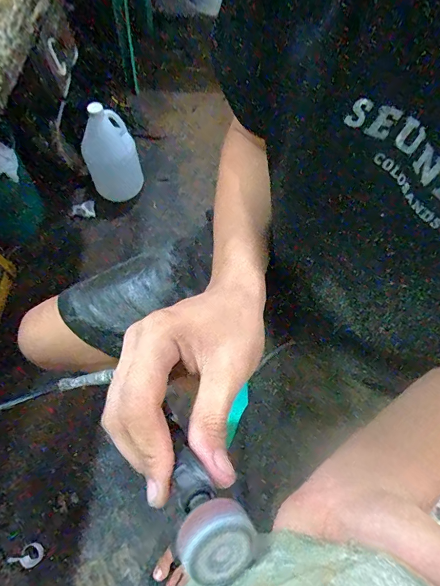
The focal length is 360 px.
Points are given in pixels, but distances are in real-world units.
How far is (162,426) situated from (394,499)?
0.12m

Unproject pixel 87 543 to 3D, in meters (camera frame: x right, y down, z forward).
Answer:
(-0.288, 0.545, 0.790)

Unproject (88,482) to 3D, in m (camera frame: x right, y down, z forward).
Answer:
(-0.302, 0.434, 0.832)

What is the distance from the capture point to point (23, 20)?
1.849 feet

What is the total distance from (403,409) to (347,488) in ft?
0.32

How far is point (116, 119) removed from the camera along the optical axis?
40.32 inches

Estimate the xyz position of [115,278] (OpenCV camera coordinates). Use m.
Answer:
(-0.146, -0.021, 0.508)

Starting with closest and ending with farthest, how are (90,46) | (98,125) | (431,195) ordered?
(431,195) → (90,46) → (98,125)

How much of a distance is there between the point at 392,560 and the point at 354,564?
0.048 feet

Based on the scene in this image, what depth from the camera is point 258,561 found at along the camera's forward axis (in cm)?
15.5

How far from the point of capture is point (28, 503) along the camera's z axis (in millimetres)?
792

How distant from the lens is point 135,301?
19.47 inches

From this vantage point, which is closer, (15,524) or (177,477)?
(177,477)

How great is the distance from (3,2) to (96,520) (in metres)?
0.98

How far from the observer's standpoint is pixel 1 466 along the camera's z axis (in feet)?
2.52

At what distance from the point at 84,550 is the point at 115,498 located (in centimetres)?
11.2

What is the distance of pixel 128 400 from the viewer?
0.19m

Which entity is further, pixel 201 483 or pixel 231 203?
pixel 231 203

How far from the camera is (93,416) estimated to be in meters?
0.86

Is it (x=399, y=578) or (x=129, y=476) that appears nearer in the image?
(x=399, y=578)

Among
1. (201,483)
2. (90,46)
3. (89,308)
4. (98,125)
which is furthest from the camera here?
(98,125)

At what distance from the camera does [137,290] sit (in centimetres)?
49.4

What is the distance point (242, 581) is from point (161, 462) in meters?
0.06
